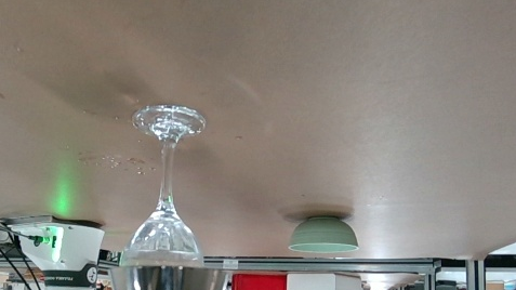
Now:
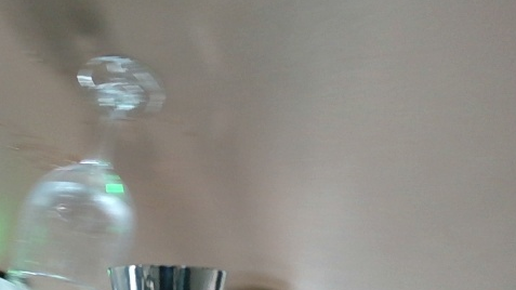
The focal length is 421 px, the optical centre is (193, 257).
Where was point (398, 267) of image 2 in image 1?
[463, 191]
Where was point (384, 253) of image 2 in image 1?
[447, 184]
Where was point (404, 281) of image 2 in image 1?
[470, 198]
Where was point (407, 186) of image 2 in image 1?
[466, 145]
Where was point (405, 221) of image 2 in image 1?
[466, 165]
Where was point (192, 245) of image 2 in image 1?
[253, 194]
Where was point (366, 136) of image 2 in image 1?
[418, 122]
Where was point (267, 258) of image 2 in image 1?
[327, 195]
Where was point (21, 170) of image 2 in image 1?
[90, 170]
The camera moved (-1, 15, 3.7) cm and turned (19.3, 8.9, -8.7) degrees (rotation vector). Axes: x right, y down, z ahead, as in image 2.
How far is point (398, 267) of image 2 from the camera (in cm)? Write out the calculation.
Match in image 1: (463, 191)
Lens distortion: small
With the camera's turn undone = (463, 191) rotated by (-19.3, -8.9, 8.7) degrees = (378, 368)
Parallax in y = 368 - 267 = 101 px
Pixels from centre = 368 - 257 = 111 px
Depth = (focal length · move down - pixels from centre · move ahead) / parallax = (421 · 15 - 111 · 3.7) / 101 = (6315 - 410.7) / 101 = 5904.3 / 101 = 58.5 cm
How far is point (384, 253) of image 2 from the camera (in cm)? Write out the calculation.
Match in image 1: (447, 184)
Lens distortion: small
With the camera's turn undone = (447, 184) rotated by (-19.3, -8.9, 8.7) degrees = (364, 359)
Parallax in y = 359 - 253 = 106 px
Pixels from centre = 359 - 257 = 102 px
Depth = (focal length · move down - pixels from centre · move ahead) / parallax = (421 · 15 - 102 · 3.7) / 106 = (6315 - 377.4) / 106 = 5937.6 / 106 = 56.0 cm
